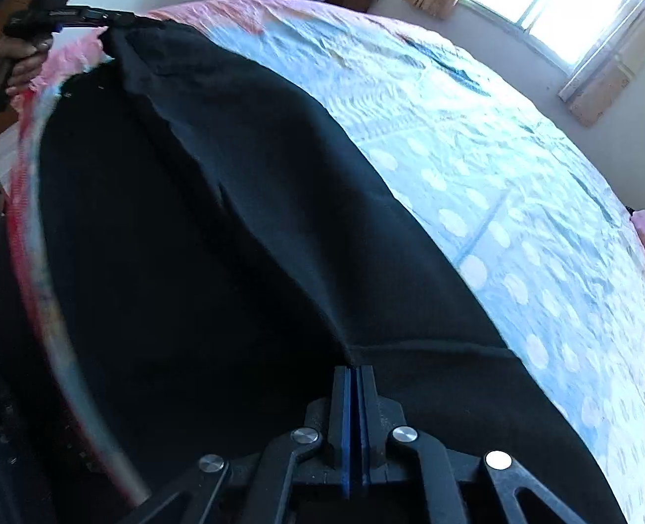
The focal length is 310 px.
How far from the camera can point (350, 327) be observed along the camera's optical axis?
14.7 centimetres

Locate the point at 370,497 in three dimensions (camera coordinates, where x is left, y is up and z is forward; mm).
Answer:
(-11, -57, 57)

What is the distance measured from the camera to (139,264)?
14.6 cm

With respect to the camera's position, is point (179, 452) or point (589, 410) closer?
point (179, 452)

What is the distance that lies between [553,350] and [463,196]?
0.171 metres

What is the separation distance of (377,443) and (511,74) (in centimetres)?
235.7

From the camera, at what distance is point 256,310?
14.8 cm

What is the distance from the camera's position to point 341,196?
18.1cm

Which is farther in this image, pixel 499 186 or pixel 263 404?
pixel 499 186

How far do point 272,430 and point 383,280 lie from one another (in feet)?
0.308

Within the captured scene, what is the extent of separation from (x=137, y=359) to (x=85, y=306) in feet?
0.145

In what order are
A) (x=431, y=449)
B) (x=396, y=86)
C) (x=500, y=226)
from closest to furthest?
1. (x=431, y=449)
2. (x=500, y=226)
3. (x=396, y=86)

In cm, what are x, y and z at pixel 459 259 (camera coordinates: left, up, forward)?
(-10.6, 0.4, 22.0)

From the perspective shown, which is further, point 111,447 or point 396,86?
point 396,86

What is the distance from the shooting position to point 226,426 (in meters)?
0.116

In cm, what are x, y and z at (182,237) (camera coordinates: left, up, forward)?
(8.0, 1.5, 16.0)

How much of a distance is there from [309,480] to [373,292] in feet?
0.354

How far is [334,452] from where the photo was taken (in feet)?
0.217

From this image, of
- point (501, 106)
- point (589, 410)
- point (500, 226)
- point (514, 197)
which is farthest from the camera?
point (501, 106)

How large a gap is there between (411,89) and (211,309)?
44.8 centimetres

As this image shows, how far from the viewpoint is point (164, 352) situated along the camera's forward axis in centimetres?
12.7

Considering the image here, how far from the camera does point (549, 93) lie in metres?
1.377

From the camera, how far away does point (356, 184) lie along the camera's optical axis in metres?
0.186
